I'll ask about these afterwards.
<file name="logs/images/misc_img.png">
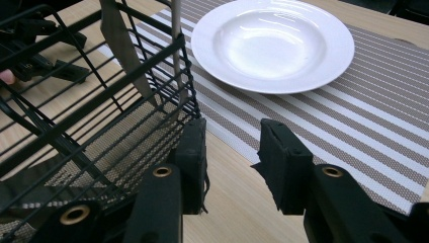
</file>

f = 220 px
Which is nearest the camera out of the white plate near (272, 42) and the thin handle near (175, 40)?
The thin handle.
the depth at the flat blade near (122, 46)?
~0.186 meters.
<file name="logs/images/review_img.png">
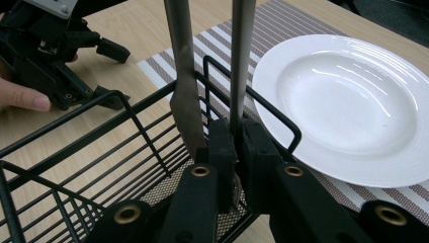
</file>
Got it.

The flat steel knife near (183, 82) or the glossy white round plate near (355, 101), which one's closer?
The flat steel knife.
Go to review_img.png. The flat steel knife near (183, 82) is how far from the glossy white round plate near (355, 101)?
~0.245 meters.
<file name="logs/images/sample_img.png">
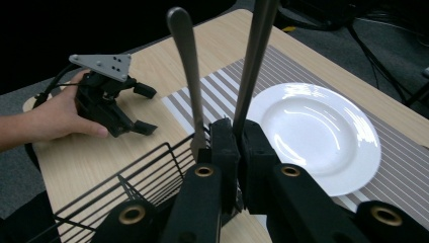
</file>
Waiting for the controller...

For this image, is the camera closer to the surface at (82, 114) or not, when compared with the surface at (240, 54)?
Yep.
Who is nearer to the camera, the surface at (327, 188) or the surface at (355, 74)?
The surface at (327, 188).
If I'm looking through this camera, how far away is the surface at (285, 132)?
~0.383 meters.
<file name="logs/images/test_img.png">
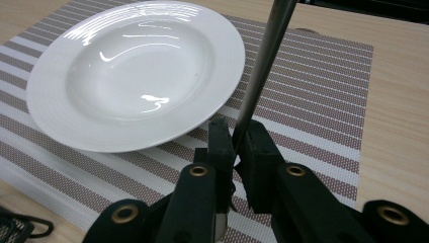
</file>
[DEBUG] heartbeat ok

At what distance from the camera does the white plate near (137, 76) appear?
~0.245 meters.
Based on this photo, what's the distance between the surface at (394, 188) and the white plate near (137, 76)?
~0.261 meters.
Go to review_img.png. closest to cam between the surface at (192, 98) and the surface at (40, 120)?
The surface at (192, 98).
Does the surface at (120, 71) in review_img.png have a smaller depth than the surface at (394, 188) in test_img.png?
Nope.
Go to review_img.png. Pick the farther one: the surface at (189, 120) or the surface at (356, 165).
The surface at (356, 165).
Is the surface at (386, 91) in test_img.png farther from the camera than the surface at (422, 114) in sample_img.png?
Nope.
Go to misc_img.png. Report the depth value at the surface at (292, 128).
~0.249 meters.
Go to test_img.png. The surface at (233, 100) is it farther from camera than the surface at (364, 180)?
Yep.
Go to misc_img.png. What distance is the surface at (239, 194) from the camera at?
~0.211 meters.
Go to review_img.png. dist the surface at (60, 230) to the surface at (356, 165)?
~0.285 meters.
